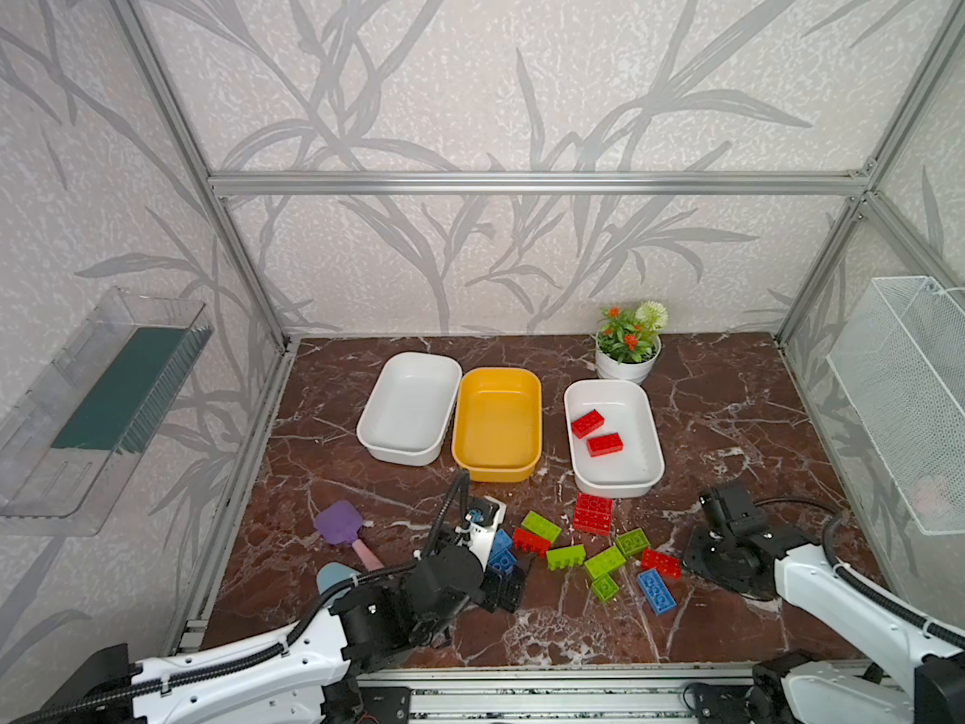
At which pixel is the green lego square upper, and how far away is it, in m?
(634, 542), 0.901 m
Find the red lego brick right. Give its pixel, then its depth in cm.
(582, 427), 103.9 cm
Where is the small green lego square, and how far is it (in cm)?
(605, 588), 85.1 cm
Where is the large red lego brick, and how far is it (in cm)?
(591, 514), 94.2 cm
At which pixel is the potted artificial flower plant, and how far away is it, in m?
(626, 346), 1.014 m
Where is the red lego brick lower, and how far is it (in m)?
(650, 559), 0.879 m
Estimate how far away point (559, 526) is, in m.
0.93
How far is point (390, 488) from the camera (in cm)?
98.7
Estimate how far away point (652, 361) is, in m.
1.05
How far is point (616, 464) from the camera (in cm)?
100.5
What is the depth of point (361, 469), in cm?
101.2
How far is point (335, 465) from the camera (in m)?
1.02
